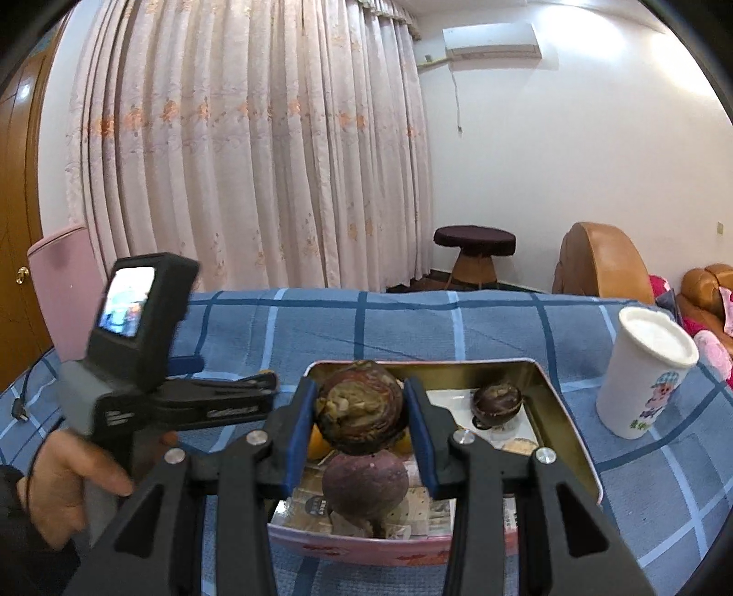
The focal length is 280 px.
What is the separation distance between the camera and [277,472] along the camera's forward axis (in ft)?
0.22

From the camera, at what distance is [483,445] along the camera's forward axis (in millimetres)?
70

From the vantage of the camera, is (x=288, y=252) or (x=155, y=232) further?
(x=288, y=252)

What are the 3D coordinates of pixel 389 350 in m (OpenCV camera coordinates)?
(0.033, 0.037, 0.286)

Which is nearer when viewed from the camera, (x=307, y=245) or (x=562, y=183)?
(x=307, y=245)

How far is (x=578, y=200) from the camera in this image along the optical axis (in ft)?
5.16

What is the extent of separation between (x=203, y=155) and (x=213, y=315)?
3.061 feet

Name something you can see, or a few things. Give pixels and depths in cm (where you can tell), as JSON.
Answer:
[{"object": "dark brownish-purple fruit", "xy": [360, 406], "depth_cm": 10.1}, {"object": "white paper cup", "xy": [644, 372]}, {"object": "tin", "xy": [564, 413], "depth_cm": 14.8}]

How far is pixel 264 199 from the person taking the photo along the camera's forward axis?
1.17m

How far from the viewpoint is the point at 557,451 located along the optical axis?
14.8 cm

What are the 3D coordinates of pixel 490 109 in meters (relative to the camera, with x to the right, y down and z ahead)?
(1.089, -1.676, 1.661)

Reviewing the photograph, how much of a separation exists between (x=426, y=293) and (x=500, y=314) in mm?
92

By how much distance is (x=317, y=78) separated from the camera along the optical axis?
1094 millimetres

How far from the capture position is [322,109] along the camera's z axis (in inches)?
47.16

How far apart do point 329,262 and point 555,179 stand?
1889mm

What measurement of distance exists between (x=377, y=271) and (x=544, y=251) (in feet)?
4.74

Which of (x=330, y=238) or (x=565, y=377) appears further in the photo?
(x=330, y=238)

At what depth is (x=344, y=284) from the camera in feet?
5.57
